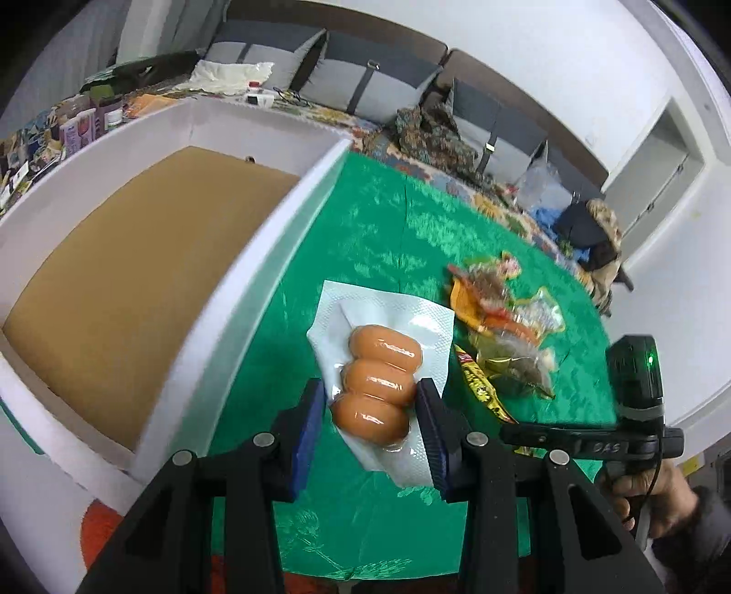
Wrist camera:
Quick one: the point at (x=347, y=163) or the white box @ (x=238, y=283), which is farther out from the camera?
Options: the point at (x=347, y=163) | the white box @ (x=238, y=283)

the point at (x=347, y=163)

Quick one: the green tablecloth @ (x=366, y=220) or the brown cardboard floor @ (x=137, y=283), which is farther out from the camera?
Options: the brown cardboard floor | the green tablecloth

the green tablecloth

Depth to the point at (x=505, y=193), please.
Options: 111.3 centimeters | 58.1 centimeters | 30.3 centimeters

111.3 centimeters

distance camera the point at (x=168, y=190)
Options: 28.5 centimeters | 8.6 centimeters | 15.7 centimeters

28.5 centimeters

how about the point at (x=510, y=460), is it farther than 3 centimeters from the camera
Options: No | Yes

Yes

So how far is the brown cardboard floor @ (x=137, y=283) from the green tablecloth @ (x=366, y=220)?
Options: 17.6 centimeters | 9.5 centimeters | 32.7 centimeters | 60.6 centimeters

32.7 centimeters

